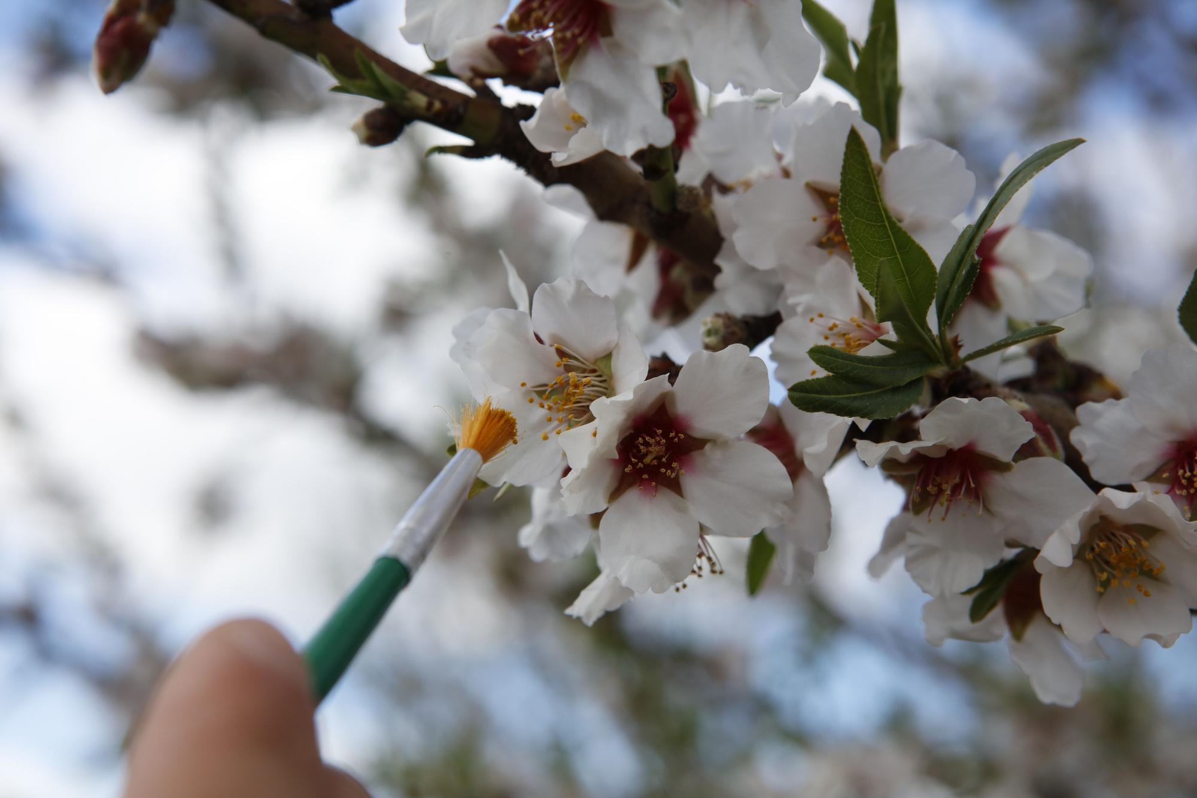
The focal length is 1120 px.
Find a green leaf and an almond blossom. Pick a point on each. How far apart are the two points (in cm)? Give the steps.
Green leaf: pixel (884, 249), depth ≈ 17.6 cm
Almond blossom: pixel (675, 469), depth ≈ 18.4 cm
Offset in the image plane ≈ 4.8 cm
Depth offset = 18.4 - 17.6 = 0.8 cm
Total distance = sqrt(offset in the image plane^2 + depth offset^2) = sqrt(4.8^2 + 0.8^2) = 4.9 cm
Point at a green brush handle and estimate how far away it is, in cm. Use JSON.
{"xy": [353, 623], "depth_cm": 15.0}
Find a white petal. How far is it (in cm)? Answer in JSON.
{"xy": [977, 425], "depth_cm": 17.5}
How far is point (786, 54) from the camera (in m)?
0.172
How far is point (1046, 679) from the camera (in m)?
0.204
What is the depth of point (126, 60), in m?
0.205
